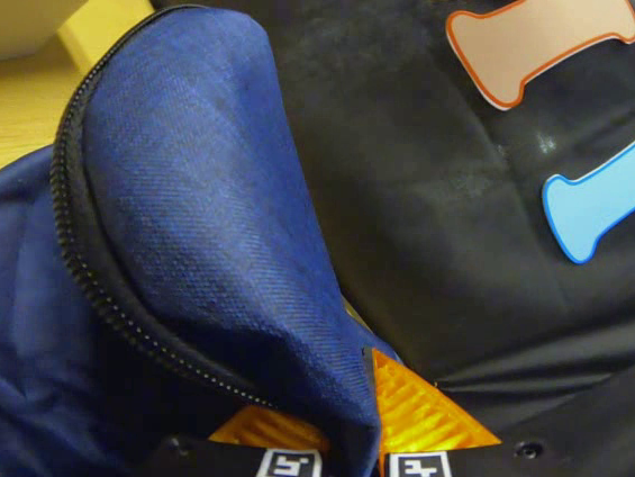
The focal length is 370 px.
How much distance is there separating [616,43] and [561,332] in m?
0.54

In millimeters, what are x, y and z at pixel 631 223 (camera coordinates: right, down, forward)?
(490, -9, 408)

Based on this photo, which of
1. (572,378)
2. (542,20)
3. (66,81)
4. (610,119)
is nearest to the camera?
(66,81)

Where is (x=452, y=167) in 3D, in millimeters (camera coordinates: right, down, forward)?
(169, -100, 418)

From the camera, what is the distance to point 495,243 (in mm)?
449

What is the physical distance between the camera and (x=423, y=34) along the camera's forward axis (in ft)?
1.17

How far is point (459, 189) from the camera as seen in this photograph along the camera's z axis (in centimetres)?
42.8

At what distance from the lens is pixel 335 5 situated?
0.36m

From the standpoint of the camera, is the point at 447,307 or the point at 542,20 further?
the point at 447,307

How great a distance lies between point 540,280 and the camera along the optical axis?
1.518 ft

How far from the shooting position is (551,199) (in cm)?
41.1

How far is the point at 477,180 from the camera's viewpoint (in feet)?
1.38

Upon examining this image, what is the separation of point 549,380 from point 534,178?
1.604 ft

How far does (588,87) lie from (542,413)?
30.24 inches

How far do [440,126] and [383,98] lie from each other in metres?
0.08

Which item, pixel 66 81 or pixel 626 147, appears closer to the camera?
pixel 66 81

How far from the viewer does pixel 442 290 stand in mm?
491
